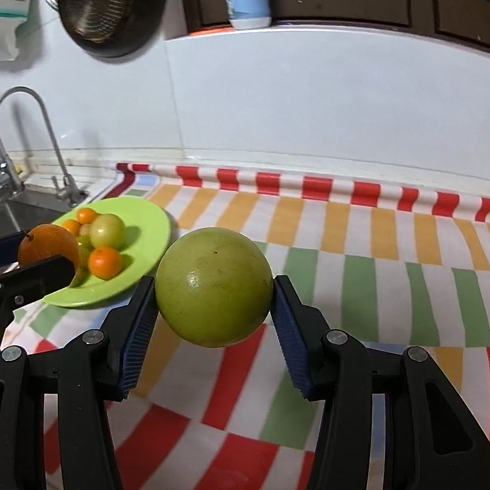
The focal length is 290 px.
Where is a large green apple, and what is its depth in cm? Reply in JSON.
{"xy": [214, 287], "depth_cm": 9.3}
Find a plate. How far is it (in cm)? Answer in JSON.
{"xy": [149, 228], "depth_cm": 38.7}
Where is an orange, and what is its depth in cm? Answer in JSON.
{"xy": [46, 250], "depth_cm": 13.8}
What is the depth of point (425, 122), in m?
0.304
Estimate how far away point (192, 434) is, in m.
0.171
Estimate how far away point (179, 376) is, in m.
0.217
